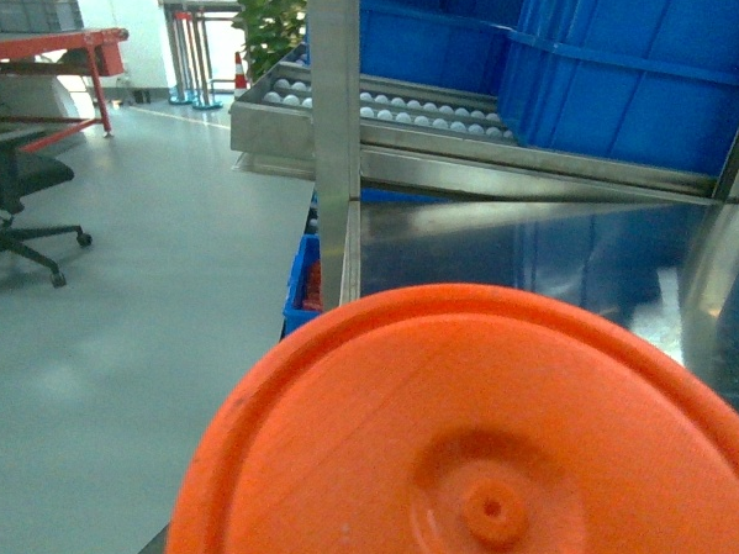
The distance from the orange disc at pixel x=484, y=444 to pixel x=492, y=294 is 2.9 cm.
The distance separating pixel x=672, y=395 and pixel x=589, y=417 is roughly 1.7 cm.
In the comparison between pixel x=666, y=5 and the orange disc at pixel x=484, y=444, the closer to the camera is the orange disc at pixel x=484, y=444.
The depth of pixel x=672, y=395 is 8.6 cm.
The 3D distance between pixel x=502, y=373 and pixel x=236, y=494 comes to 4.9 cm.
Out of pixel x=502, y=373 and pixel x=729, y=127, closest to the camera is pixel x=502, y=373.
Pixel x=492, y=294 is at a depth of 9.7 cm.
